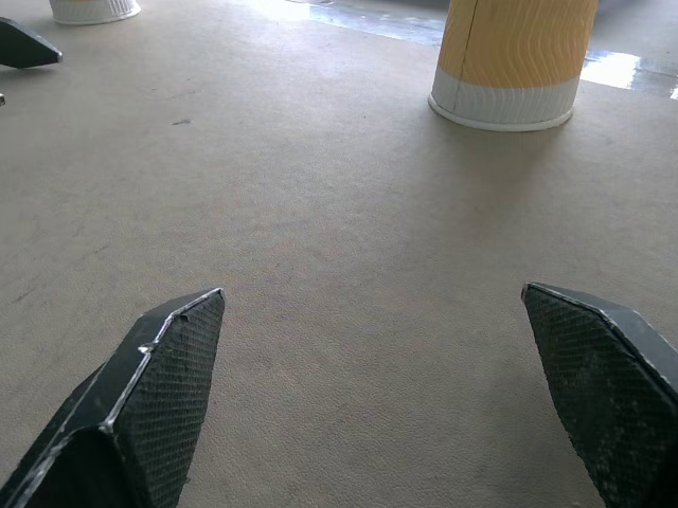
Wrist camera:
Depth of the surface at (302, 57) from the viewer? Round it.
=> Roughly 27 cm.
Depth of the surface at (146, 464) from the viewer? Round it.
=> Roughly 6 cm.
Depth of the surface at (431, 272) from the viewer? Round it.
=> Roughly 13 cm.
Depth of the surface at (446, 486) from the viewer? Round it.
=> Roughly 8 cm.
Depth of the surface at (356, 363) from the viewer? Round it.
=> Roughly 11 cm.
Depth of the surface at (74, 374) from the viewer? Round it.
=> Roughly 11 cm.
